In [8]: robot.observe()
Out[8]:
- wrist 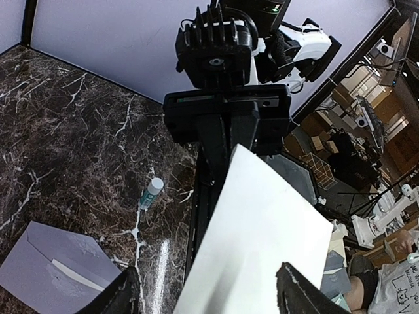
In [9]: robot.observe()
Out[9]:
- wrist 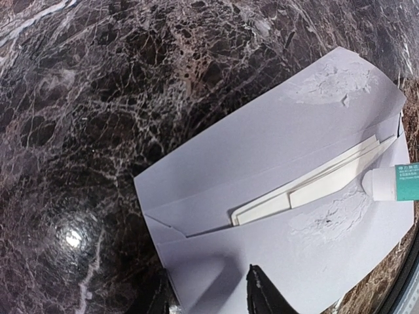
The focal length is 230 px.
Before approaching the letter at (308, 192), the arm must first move 2.1 inches to the right and 1.0 inches up.
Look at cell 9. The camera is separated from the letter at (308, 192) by 4.4 inches.
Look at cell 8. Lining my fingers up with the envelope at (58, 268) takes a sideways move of 9.3 inches to the left.
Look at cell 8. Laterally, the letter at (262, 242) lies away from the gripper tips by 1.2 inches to the right.
